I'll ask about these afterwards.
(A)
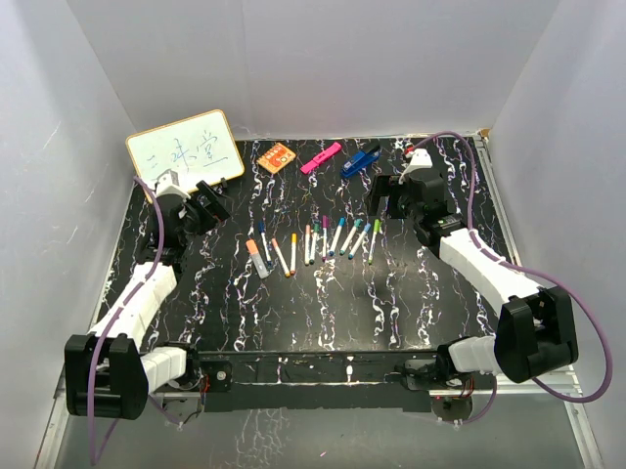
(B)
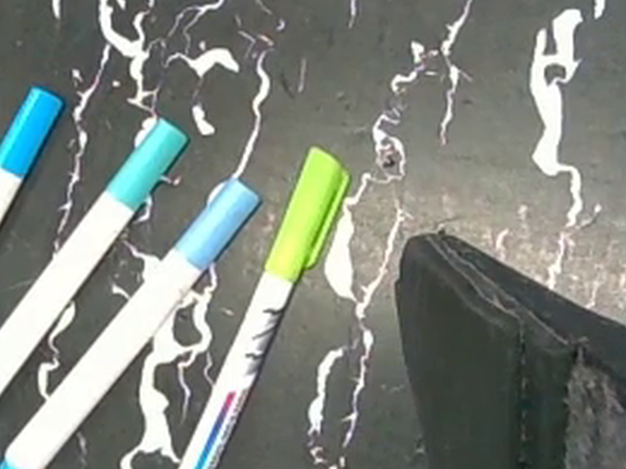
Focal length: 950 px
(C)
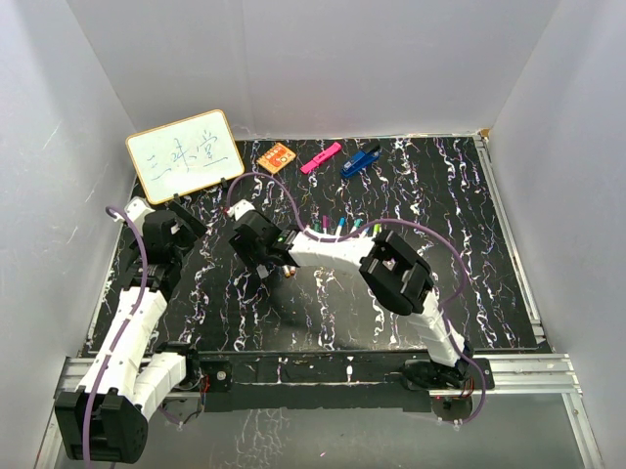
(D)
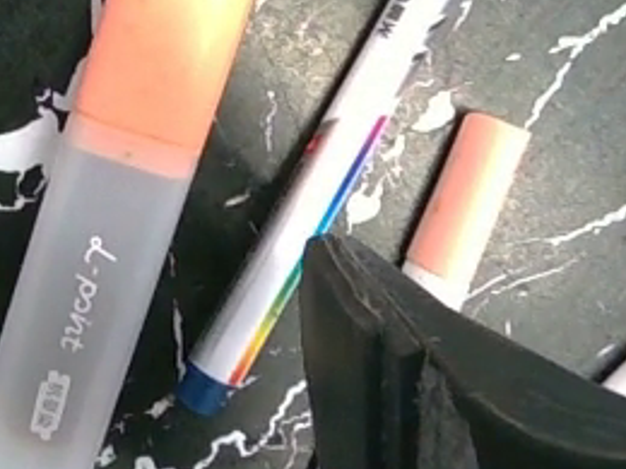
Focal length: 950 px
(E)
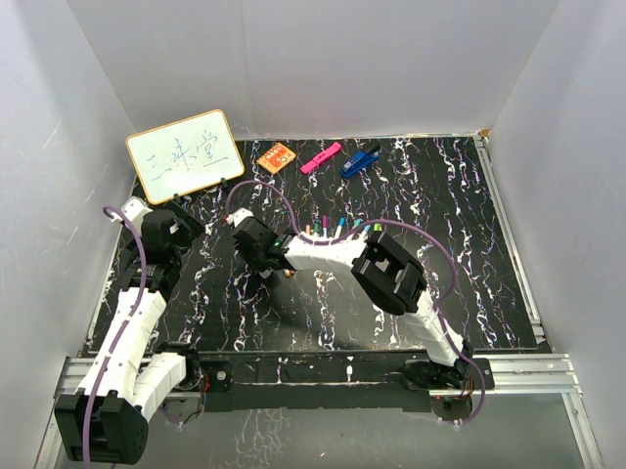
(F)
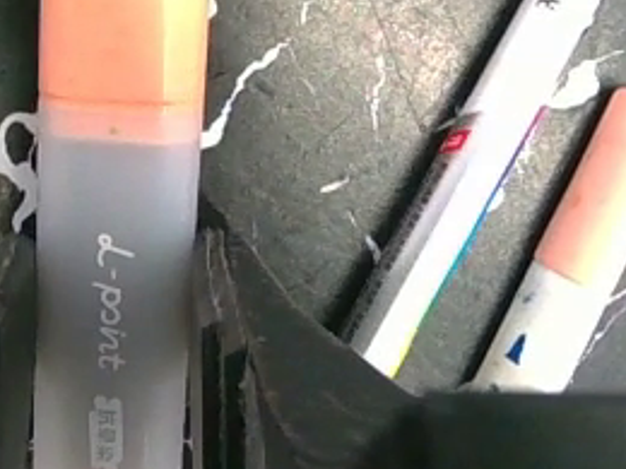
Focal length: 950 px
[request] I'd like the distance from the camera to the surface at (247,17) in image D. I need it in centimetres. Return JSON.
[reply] {"estimate_cm": 15.8}
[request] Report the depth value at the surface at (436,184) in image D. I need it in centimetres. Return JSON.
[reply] {"estimate_cm": 18.4}
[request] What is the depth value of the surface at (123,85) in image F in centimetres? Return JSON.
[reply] {"estimate_cm": 12.6}
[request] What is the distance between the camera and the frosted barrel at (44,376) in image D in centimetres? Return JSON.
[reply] {"estimate_cm": 16.3}
